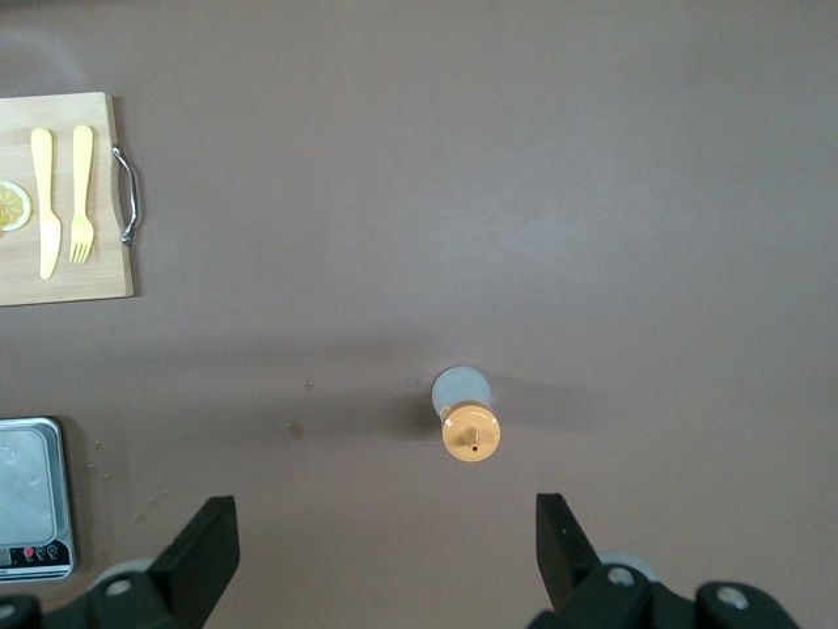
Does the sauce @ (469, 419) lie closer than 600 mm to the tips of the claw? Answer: Yes
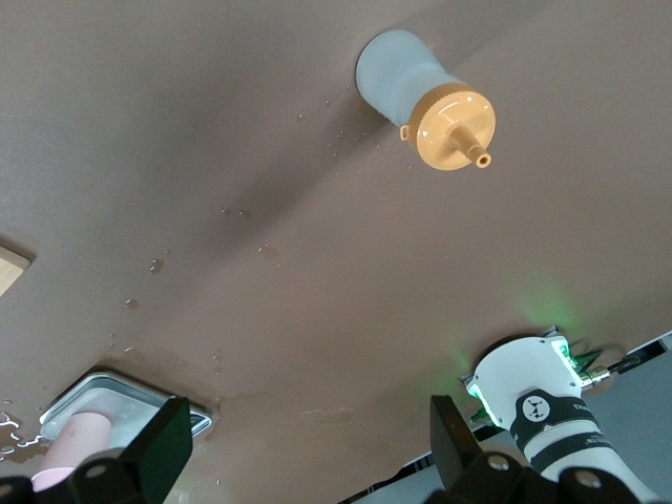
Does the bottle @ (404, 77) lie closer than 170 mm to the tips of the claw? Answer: No
